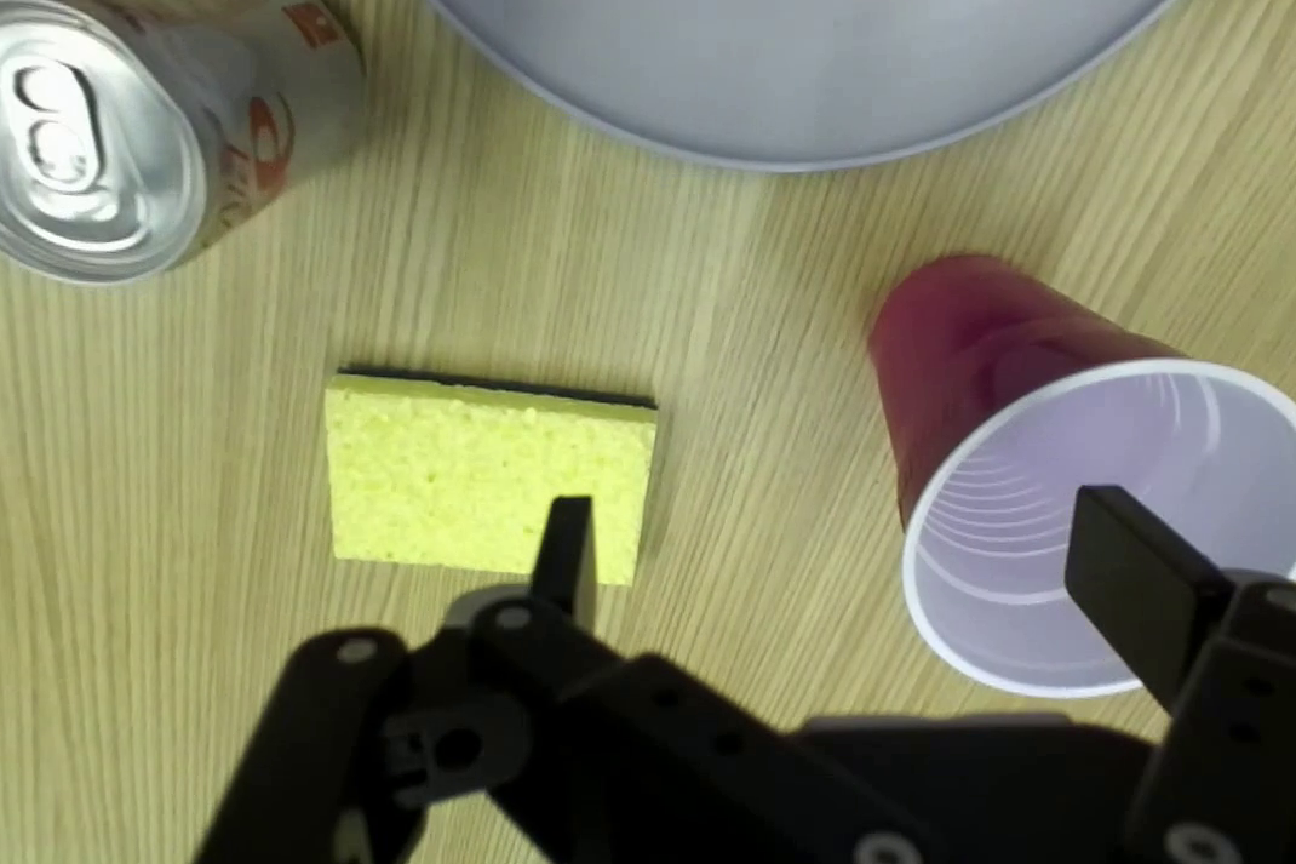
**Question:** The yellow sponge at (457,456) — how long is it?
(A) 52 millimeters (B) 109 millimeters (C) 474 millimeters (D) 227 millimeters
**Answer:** (B) 109 millimeters

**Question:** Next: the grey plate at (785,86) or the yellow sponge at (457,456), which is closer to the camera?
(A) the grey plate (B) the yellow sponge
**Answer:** (A) the grey plate

